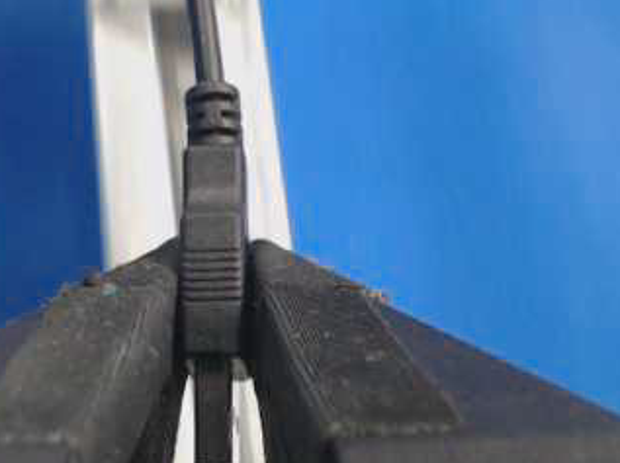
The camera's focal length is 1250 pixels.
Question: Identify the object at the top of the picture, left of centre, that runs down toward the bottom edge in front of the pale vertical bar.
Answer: It is a cable with a moulded plug or connector on it.

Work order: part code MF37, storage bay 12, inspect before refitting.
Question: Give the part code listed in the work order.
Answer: MF37

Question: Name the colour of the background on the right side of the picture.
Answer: The background on the right is bright blue.

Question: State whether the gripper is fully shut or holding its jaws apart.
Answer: The gripper is partly open, with its jaws held apart around an object.

Question: Distance of the surface at (20, 221) from the lens?
Answer: roughly 21.7 cm

